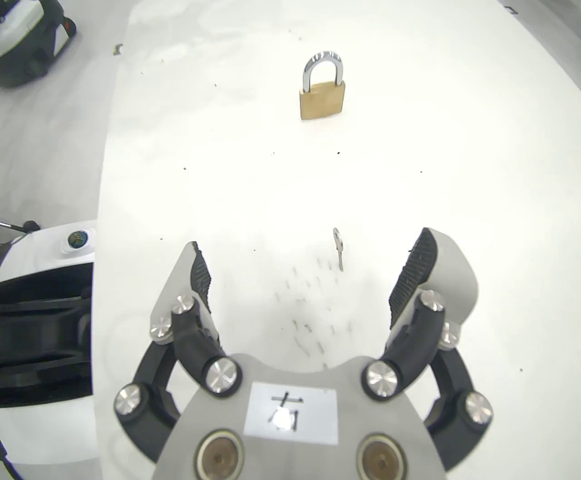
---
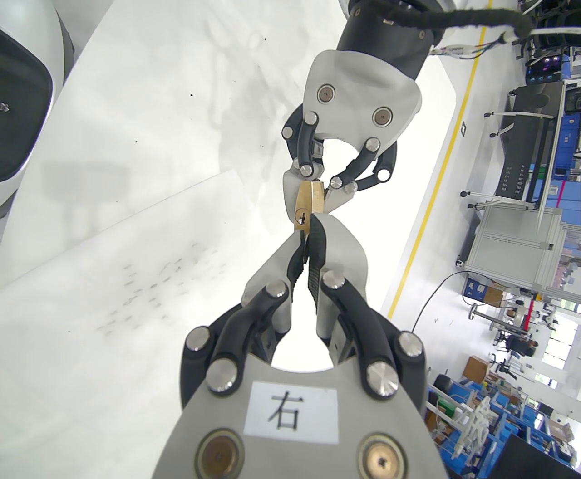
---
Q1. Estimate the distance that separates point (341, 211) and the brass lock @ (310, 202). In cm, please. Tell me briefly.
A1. Close to 23.4 cm.

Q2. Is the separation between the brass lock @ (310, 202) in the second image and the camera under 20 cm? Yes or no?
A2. Yes.

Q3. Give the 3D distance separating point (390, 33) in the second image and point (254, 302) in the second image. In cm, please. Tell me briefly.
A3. About 17.2 cm.

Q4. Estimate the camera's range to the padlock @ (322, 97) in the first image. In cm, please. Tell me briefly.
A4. 20.9 cm from the camera.

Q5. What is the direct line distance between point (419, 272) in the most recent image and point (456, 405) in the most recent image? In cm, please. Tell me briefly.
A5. Best guess: 209.4 cm.

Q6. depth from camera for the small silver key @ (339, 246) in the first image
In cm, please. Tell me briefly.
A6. About 18.5 cm from the camera.

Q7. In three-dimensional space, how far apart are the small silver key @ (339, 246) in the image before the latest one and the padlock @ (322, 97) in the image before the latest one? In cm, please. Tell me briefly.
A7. roughly 14.7 cm

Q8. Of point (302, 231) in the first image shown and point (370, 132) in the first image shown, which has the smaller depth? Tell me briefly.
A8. Going with point (302, 231) in the first image shown.

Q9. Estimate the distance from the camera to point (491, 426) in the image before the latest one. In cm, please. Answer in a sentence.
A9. It's about 13.8 cm away.

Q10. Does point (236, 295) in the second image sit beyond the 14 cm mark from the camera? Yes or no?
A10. Yes.

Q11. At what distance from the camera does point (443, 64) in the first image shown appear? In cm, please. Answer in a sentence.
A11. That's 24.7 cm.

